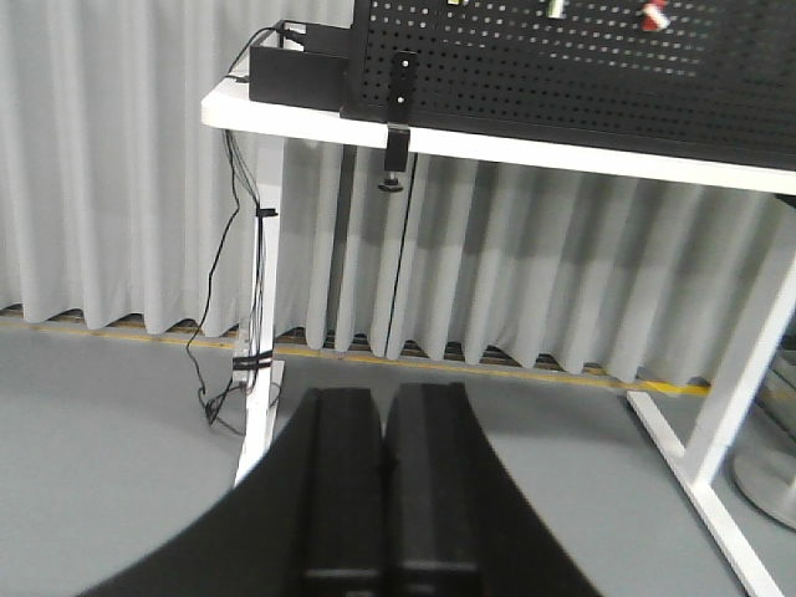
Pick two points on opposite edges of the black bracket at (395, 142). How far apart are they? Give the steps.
Physical size ≈ 18.3 cm
Opposite edges: (391, 192), (405, 51)
Apparent size = √((405 − 391)² + (192 − 51)²) = 142 px
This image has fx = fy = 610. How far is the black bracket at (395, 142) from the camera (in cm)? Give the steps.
Distance from the camera = focal length × physical size ÷ apparent size = 610 × 18.3 ÷ 142 = 78.6 cm
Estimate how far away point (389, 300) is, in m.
1.69
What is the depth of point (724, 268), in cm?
168.7
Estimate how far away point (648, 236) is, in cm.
166.9
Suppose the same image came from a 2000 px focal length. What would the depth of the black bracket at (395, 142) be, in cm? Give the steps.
Distance from the camera = focal length × physical size ÷ apparent size = 2000 × 18.3 ÷ 142 = 257.7 cm
